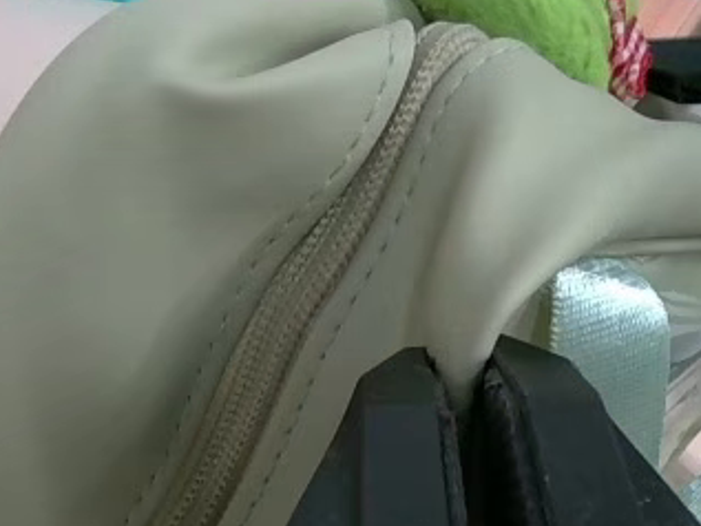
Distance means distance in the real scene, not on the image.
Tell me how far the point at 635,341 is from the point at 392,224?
0.109 ft

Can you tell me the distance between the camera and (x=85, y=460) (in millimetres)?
116

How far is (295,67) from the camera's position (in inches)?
4.36

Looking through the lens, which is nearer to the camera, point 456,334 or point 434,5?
point 456,334

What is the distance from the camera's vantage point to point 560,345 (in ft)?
0.334

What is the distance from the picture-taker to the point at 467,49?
115 mm

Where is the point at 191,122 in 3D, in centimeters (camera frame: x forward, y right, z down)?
(10.9, -1.9, -1.7)

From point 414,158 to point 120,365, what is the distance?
46 mm

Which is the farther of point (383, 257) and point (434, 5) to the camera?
point (434, 5)

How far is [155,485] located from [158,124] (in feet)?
0.156

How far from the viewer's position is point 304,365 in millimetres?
111

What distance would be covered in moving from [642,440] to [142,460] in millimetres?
66

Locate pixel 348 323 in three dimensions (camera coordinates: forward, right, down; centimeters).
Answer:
(10.9, 0.0, 0.8)

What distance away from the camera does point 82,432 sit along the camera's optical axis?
115mm

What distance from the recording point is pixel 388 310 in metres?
0.106

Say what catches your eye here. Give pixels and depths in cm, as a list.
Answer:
- zipper (301, 325): 11.1 cm

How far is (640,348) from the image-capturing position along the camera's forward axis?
0.107 meters
